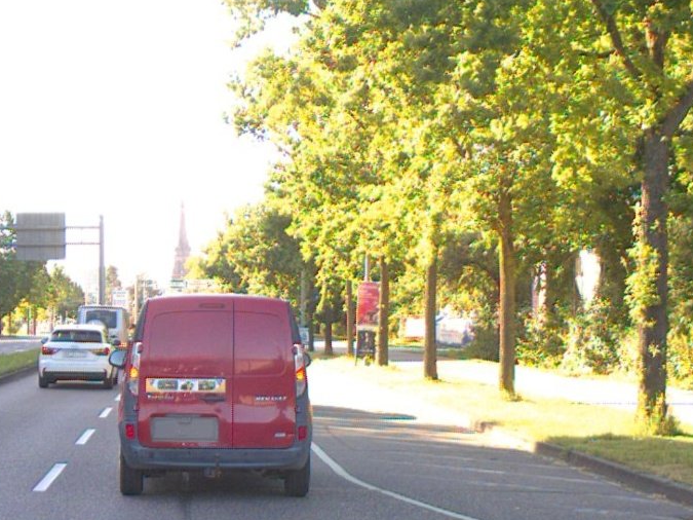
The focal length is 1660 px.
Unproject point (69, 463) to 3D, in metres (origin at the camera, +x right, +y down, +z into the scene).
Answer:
(-3.10, 2.17, 18.27)

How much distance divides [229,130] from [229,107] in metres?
1.01

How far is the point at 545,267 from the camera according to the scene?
57025mm

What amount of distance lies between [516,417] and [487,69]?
7574mm

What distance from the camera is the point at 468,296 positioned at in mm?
73015

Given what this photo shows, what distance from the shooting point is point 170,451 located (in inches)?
555

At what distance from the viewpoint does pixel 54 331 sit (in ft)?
123

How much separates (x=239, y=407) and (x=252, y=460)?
452mm

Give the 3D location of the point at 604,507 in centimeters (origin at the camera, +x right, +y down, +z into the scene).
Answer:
(230, 211, 1503)

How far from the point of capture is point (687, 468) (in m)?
17.8

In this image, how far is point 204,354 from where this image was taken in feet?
46.6

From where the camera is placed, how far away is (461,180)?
96.9 ft

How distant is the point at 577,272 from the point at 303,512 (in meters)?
41.9

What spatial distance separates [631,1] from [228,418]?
11726 mm

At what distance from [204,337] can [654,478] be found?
5.33m

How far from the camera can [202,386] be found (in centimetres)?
1417

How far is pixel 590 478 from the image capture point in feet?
59.8

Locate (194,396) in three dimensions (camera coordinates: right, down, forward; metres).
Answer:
(-1.30, 1.11, 14.15)
